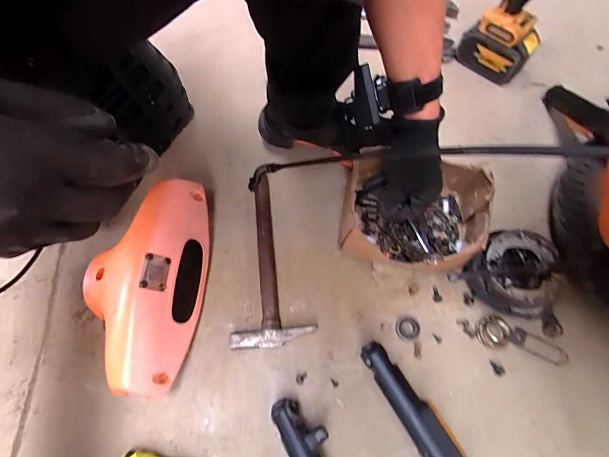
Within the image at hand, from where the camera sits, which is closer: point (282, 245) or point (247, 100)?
point (282, 245)

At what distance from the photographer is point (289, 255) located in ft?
1.723

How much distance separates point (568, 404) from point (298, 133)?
1.791ft

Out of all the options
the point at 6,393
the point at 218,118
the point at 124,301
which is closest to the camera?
the point at 124,301

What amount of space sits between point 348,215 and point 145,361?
1.051 ft

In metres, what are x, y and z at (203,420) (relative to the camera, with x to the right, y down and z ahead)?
(-0.134, 0.256, 0.448)

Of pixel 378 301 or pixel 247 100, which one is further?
pixel 247 100

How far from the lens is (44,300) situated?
0.523 metres

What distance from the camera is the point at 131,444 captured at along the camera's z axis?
1.428 ft

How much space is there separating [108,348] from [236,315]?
16.5cm

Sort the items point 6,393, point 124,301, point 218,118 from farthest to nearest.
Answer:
point 218,118 → point 6,393 → point 124,301

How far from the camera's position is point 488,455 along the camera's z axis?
430 millimetres

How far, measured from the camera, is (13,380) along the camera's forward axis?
1.564ft

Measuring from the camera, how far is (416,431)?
39.1cm

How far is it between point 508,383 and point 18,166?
0.561 metres

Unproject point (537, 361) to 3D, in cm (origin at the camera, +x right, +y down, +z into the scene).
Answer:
(32.2, 18.5, 46.5)

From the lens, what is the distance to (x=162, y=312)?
43.6 centimetres

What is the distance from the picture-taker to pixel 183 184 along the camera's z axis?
504 millimetres

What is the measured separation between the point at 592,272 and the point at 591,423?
199 mm

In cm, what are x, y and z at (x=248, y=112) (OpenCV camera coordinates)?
(-10.9, -22.6, 65.6)

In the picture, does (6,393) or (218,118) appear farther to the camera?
(218,118)

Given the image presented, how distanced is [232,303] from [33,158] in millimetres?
385

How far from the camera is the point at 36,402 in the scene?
46.3cm
